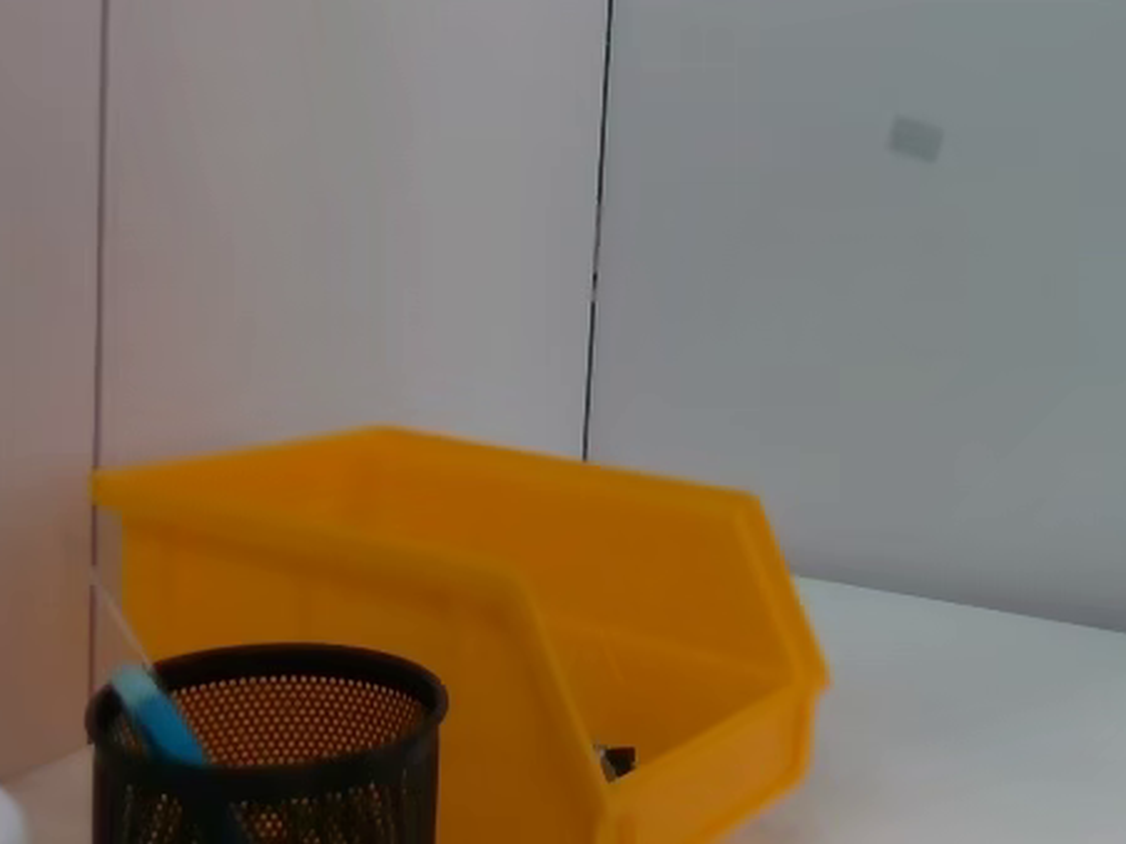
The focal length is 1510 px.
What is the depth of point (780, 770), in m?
0.516
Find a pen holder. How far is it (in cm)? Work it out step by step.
Pixel: (265, 802)
Edges: (93, 783), (439, 783)
Size in pixels = 439 - 93 = 346 px
Physical size ≈ 7.7 cm
Distance = focal length · physical size / size in pixels = 1510 · 7.7 / 346 = 33.6 cm
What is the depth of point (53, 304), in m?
0.547
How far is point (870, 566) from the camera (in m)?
0.899
